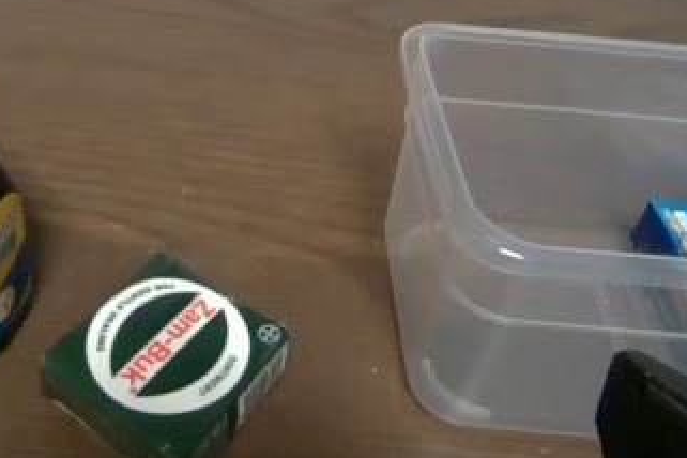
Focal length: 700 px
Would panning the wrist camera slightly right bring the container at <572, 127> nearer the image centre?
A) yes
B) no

A

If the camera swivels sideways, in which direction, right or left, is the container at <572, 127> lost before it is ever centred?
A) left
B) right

A

